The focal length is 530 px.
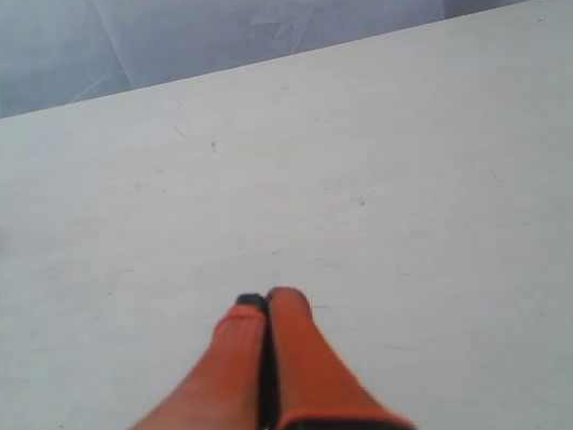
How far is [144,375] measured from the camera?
334mm

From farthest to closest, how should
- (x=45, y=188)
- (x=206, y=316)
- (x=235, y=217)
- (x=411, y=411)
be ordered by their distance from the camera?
1. (x=45, y=188)
2. (x=235, y=217)
3. (x=206, y=316)
4. (x=411, y=411)

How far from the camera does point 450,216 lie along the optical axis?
15.18 inches

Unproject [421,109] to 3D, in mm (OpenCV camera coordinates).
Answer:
(126, -99, 500)

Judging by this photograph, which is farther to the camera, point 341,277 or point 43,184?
point 43,184

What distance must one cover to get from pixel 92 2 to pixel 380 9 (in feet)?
1.348

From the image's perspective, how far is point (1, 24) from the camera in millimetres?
760

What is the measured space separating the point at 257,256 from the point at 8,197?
298 millimetres

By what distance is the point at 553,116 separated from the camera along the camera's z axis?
45.1 centimetres

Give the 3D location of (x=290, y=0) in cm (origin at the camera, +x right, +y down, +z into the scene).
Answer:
(0.6, -30.4, 74.6)

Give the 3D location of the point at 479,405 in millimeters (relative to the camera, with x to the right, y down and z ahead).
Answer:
(98, 96, 280)

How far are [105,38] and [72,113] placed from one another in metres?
0.181

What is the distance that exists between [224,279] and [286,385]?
30.2cm

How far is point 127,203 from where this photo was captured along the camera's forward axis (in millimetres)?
478

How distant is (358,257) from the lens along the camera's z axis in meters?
0.373

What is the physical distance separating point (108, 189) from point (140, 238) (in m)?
0.095

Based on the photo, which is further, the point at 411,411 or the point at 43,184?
the point at 43,184

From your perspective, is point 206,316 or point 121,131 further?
point 121,131

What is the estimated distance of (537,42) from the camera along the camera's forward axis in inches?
21.69

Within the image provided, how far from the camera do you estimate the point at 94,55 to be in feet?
2.604

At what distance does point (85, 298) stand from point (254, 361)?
1.120 feet

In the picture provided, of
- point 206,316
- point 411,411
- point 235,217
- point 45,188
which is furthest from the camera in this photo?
point 45,188

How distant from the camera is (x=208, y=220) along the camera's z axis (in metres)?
0.436
